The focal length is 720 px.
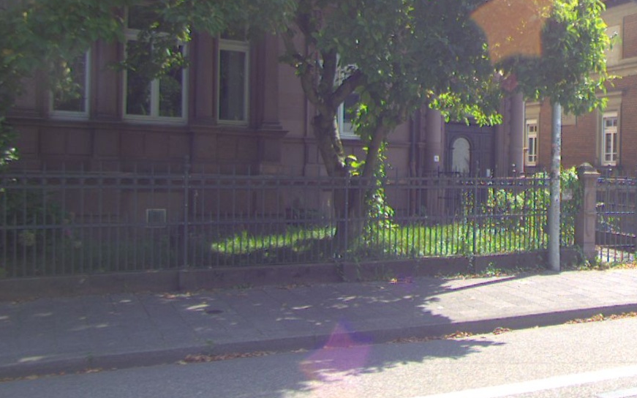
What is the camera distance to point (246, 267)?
9.87m

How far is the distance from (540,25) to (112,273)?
232 inches

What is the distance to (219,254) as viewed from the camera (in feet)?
36.2

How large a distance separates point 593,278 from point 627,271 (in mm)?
1065

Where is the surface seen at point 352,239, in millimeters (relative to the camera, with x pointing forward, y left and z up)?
(11971, -595, -639)

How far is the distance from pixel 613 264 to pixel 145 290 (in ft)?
23.9

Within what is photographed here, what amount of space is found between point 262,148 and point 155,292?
16.9 feet

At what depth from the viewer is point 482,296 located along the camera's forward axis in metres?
9.06

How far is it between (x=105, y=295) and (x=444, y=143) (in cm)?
1048

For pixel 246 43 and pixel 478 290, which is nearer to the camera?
pixel 478 290

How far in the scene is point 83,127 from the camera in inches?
519

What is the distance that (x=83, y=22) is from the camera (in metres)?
7.60

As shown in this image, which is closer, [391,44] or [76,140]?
[391,44]

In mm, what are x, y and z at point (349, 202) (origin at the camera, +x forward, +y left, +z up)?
(12592, -577, -54)

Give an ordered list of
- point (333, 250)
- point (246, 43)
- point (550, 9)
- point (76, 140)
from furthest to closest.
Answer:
1. point (246, 43)
2. point (76, 140)
3. point (333, 250)
4. point (550, 9)

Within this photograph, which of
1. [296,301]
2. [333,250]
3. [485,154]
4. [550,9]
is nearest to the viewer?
[550,9]

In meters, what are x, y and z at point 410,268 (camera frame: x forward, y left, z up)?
(10.65, -1.38, -0.98)

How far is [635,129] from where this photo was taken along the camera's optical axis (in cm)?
2191

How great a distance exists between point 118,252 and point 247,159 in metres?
3.68

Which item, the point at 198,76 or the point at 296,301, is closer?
the point at 296,301

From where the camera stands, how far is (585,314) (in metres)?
8.49

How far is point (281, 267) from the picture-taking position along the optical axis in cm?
1001

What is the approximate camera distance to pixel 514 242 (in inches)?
460
